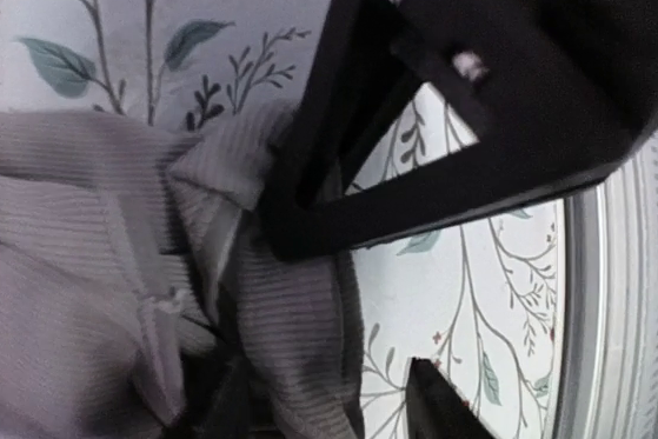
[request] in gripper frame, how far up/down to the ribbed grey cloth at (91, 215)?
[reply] 4.1cm up.
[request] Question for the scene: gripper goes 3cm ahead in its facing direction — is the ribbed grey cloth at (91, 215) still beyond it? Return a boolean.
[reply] False
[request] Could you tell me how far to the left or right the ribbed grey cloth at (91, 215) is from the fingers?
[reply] 5.8cm left.
